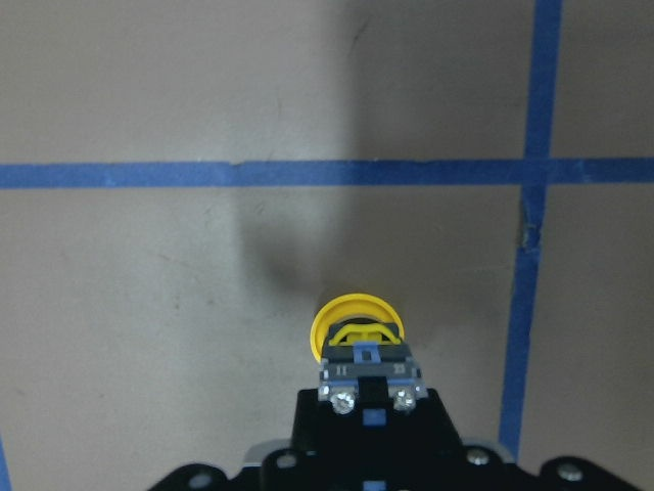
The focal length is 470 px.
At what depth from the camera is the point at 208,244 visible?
0.198m

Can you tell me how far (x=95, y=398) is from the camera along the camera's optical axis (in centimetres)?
21.6

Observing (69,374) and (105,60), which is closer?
(105,60)

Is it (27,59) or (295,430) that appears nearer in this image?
(295,430)

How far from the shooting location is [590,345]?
0.677 feet

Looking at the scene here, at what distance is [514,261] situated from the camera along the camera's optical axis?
19.7 cm

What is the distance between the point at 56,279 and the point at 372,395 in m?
0.149

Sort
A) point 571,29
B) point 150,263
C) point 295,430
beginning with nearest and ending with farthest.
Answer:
point 295,430 → point 571,29 → point 150,263

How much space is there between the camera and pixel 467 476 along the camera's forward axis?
106mm

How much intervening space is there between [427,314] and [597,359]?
78 millimetres

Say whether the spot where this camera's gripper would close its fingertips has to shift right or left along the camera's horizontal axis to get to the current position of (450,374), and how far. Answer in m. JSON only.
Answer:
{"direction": "right", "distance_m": 0.041}

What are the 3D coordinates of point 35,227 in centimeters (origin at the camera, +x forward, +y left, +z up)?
(19.7, 12.3, 0.8)

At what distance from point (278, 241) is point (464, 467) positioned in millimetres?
115

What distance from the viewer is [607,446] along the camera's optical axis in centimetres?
21.9

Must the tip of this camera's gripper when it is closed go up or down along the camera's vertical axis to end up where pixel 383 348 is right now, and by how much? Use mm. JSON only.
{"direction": "up", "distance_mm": 24}

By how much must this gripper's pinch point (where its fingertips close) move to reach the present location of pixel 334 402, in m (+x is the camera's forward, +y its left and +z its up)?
(-0.027, 0.011, 0.014)

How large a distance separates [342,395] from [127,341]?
0.391ft

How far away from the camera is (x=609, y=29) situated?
17.5 centimetres

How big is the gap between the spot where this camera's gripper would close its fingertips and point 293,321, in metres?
0.059

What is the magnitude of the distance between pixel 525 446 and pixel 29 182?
245 millimetres

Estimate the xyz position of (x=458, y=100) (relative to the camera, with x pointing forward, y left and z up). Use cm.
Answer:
(18.2, -4.9, 5.6)

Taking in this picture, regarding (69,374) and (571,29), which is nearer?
(571,29)

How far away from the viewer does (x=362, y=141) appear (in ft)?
0.611

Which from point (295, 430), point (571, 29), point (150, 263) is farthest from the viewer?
point (150, 263)

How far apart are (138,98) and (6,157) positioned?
60mm

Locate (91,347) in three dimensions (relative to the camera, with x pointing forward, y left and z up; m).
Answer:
(0.210, 0.106, -0.044)

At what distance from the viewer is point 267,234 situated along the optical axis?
19.6cm
